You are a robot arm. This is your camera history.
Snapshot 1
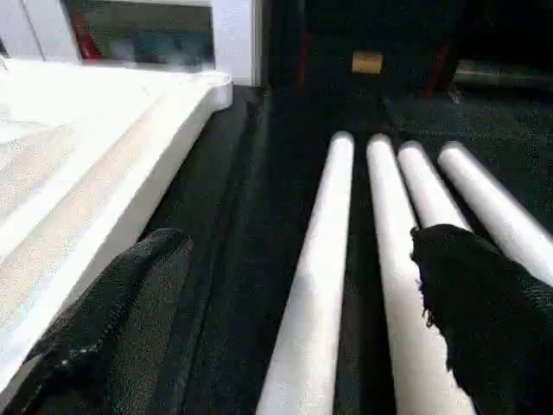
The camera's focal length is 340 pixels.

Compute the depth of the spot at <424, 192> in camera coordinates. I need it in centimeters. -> 31.6
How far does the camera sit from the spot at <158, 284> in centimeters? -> 7.7
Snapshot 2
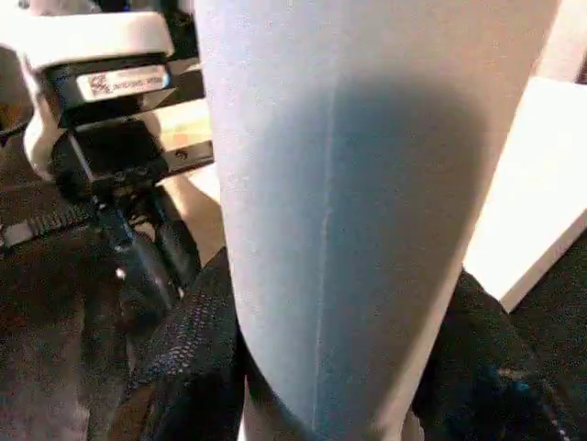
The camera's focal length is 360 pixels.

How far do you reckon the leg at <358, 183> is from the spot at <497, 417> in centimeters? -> 5.0
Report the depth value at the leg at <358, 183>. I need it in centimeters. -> 4.6
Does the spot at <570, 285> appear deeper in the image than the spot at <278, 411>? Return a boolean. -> true
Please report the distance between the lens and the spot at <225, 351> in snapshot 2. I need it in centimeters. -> 6.8
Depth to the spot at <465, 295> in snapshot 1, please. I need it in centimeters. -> 7.5
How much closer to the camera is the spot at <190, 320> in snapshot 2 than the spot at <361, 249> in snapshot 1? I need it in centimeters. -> 22.5
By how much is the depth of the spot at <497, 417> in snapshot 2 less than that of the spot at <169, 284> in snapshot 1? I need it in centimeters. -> 2.0
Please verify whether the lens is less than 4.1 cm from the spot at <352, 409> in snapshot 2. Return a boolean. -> false
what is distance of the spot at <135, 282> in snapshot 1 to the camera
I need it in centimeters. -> 7.0
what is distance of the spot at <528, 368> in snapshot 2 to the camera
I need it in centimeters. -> 6.3
